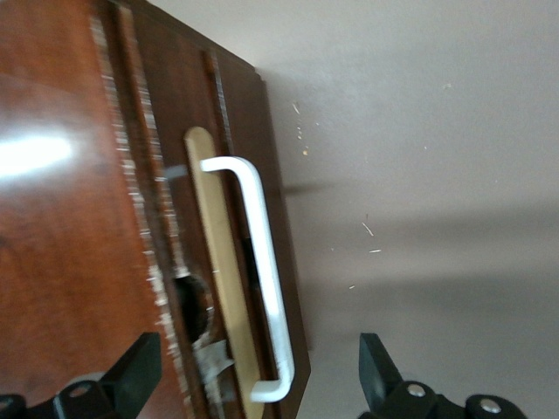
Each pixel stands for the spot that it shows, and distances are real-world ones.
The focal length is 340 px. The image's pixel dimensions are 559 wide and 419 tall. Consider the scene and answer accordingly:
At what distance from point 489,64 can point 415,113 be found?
0.228 ft

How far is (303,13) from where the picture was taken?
1.052ft

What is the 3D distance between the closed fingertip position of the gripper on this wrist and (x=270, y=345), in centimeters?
9.0

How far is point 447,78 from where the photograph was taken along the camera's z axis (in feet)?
0.976

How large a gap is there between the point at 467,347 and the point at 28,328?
0.372 m

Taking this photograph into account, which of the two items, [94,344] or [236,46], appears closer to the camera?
[94,344]

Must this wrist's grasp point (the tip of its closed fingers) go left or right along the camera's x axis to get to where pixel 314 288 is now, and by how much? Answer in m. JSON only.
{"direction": "right", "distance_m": 0.046}

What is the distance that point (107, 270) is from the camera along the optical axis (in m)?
0.176

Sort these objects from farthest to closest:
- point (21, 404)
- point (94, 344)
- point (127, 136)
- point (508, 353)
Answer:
point (508, 353), point (94, 344), point (127, 136), point (21, 404)

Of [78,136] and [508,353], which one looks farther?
[508,353]

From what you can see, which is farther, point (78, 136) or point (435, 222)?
point (435, 222)

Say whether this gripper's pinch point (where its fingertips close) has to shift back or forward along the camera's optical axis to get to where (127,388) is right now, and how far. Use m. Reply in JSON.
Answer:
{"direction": "back", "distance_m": 0.045}

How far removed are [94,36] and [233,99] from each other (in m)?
0.120

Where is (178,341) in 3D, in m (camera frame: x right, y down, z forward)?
(-0.054, 0.067, 0.174)

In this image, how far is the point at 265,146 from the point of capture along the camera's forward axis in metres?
0.322

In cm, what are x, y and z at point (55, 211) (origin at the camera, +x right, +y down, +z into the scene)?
(-12.1, -0.1, 17.8)

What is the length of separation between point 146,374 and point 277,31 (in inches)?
12.43

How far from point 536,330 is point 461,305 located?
0.224 feet

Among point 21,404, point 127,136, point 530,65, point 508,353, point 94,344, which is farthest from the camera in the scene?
point 508,353

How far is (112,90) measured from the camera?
15.6cm

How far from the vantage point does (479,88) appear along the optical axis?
0.292 meters

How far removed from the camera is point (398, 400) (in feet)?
0.326

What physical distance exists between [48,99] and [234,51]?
0.221 meters

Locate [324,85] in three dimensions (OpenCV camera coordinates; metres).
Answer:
(0.041, -0.124, 0.328)

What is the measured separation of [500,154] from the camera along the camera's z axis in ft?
0.977

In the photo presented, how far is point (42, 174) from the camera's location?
0.578 feet

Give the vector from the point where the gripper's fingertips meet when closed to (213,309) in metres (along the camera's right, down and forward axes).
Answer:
(-0.030, -0.006, 0.033)
